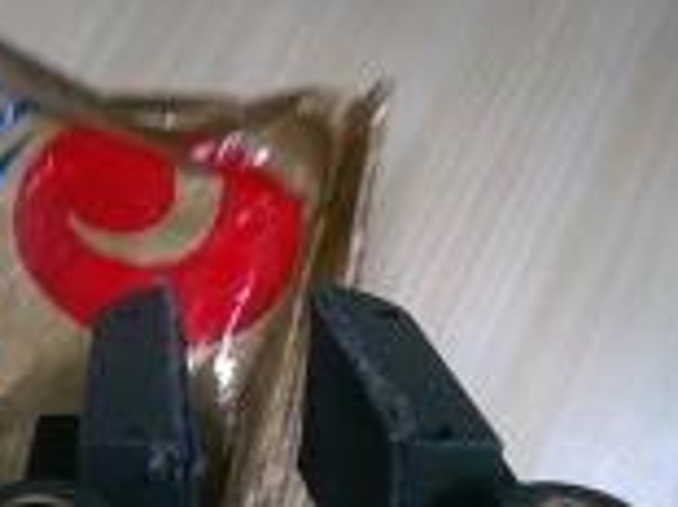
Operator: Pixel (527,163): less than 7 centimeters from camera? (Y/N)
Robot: N
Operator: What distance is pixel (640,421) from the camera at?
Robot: Approx. 15 centimeters
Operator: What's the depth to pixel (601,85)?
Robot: Approx. 18 centimeters
